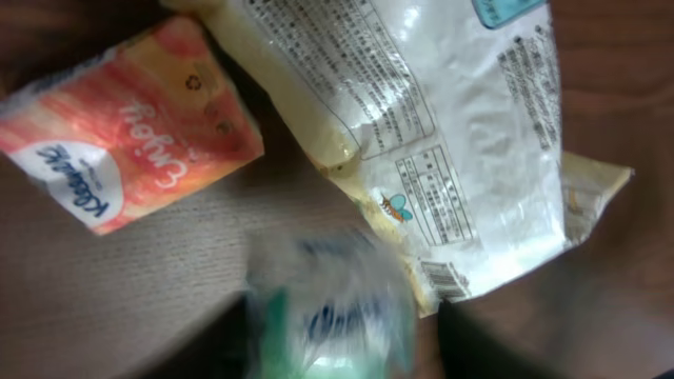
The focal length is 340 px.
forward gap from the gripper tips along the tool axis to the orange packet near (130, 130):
36 mm
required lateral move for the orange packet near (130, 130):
Left
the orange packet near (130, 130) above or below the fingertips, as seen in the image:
Above
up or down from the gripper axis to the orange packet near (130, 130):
Up
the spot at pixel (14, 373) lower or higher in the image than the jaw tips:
Lower
